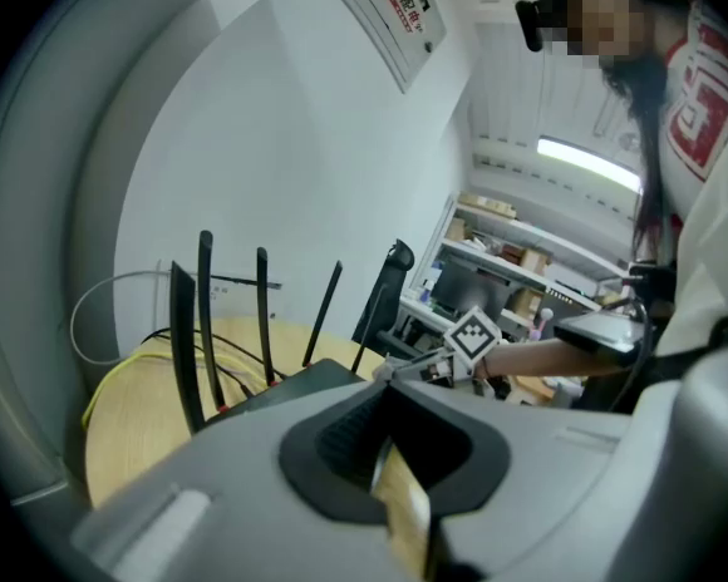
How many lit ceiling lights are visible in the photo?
One light.
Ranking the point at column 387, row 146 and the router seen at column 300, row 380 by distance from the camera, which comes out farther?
The point at column 387, row 146
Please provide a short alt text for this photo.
A wide-angle view from a gripper shows a black device with upright antennas on a round wooden table, with a person and office shelves in the background.
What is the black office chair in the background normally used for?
It is normally used for sitting on while working at a desk.
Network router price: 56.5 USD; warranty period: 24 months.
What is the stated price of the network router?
The stated price of the network router is 56.5 USD.
